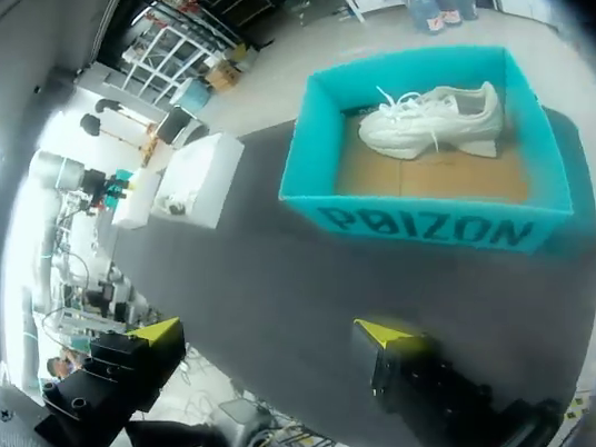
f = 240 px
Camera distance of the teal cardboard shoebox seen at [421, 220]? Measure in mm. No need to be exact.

272 mm

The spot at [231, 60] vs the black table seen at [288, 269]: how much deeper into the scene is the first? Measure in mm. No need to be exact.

2179 mm

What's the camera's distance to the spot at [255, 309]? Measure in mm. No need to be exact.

499 mm

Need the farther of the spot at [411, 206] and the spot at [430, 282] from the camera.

the spot at [430, 282]

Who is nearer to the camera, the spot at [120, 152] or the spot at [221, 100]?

the spot at [221, 100]

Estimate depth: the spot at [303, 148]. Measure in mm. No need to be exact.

383 mm

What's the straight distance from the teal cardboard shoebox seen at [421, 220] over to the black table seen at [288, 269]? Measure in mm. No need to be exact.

298 mm

